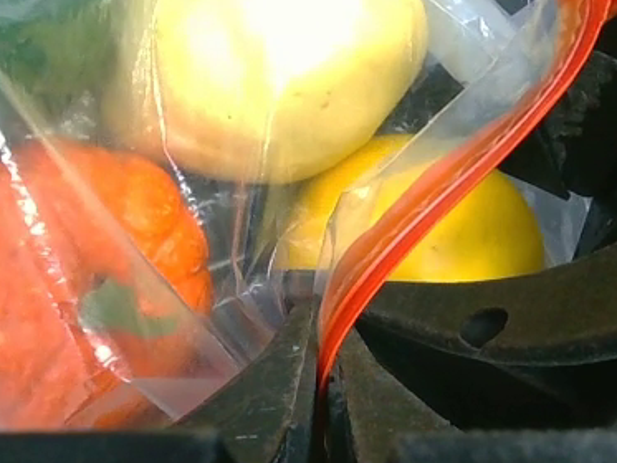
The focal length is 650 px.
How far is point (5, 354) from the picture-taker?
17.9 centimetres

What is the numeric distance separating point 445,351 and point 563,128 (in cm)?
9.5

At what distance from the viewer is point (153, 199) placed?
18.2 centimetres

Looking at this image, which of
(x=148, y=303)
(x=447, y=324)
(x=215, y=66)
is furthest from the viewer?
(x=148, y=303)

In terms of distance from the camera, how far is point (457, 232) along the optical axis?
0.158 metres

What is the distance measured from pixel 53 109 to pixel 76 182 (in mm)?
21

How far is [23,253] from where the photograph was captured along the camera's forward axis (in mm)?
178

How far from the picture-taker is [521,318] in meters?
0.108

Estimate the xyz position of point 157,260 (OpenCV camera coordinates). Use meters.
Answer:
(-0.042, 0.008, 0.184)

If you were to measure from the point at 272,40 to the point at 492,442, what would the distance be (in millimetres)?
146

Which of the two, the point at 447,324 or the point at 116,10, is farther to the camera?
the point at 116,10

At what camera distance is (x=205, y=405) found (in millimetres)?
88

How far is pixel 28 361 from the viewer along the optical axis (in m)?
0.180

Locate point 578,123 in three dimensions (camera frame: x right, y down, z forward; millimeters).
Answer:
(77, -31, 182)

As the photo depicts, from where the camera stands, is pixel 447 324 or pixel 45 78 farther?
pixel 45 78

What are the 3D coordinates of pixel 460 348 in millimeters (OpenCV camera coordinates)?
(28, 21, 117)

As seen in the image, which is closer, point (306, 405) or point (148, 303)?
point (306, 405)

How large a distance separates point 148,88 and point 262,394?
105mm

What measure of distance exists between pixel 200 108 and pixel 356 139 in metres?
0.044

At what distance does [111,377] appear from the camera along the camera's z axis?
0.187 meters

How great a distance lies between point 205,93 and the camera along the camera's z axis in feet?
0.548

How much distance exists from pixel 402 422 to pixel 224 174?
11.4 cm

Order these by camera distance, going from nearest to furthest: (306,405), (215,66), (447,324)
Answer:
(306,405)
(447,324)
(215,66)
